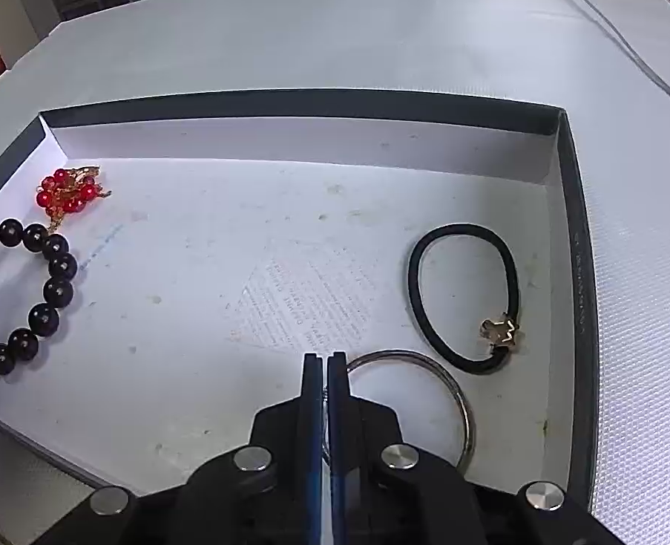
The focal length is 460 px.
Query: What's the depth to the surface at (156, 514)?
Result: Its depth is about 0.067 m.
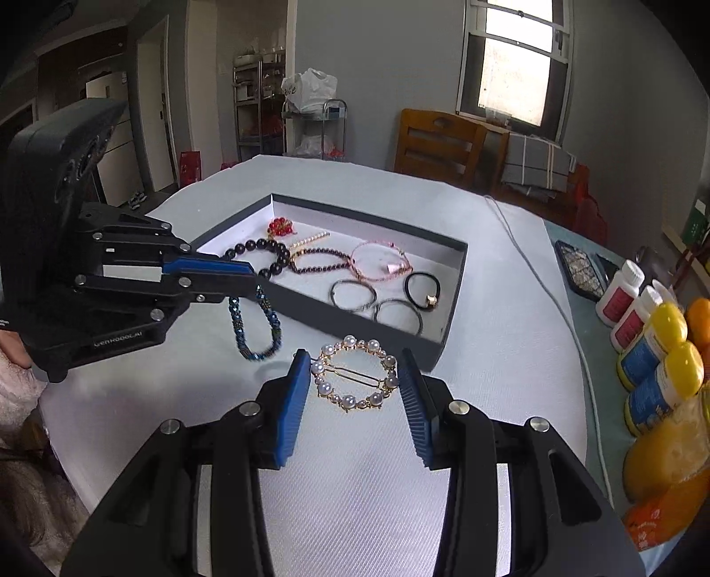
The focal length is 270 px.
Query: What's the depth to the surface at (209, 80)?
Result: Its depth is about 1.613 m.
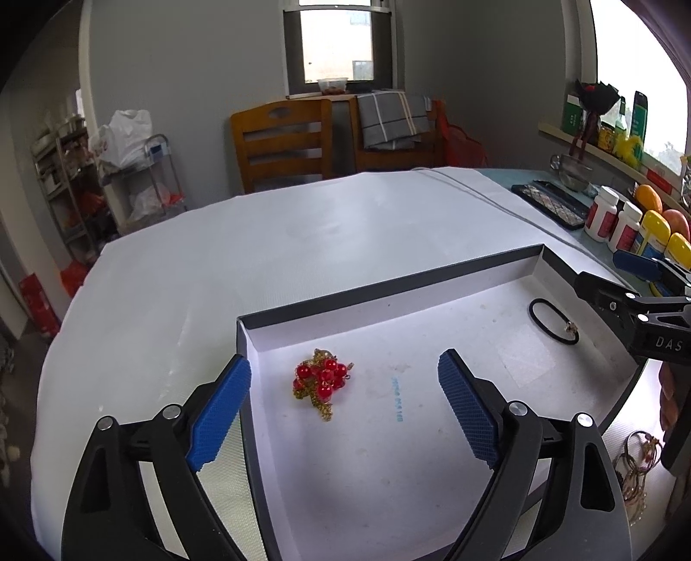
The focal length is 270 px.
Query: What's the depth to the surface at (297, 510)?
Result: Its depth is about 0.107 m.
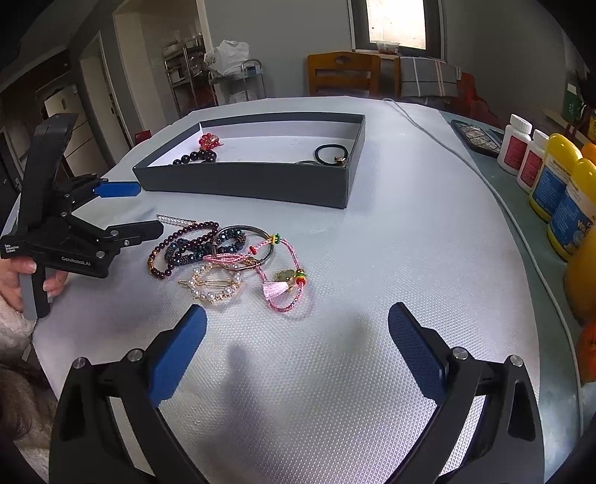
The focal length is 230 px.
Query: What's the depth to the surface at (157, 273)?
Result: Its depth is about 0.164 m.
